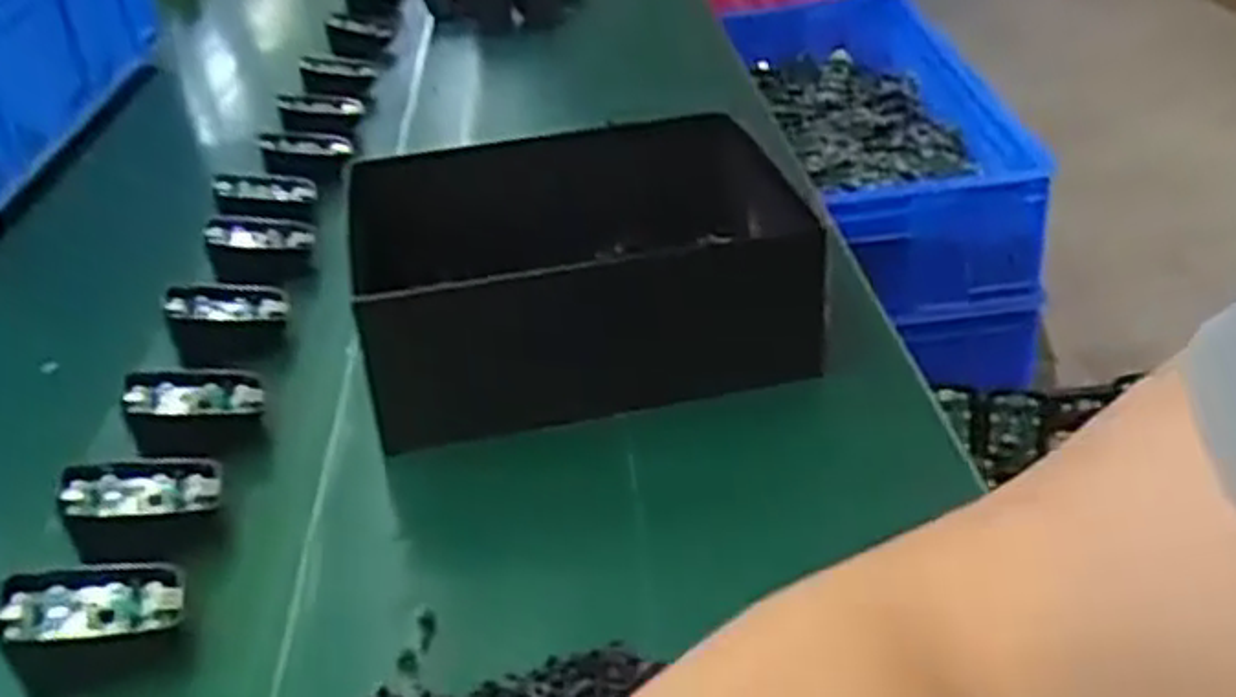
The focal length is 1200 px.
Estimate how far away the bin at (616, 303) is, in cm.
65.8
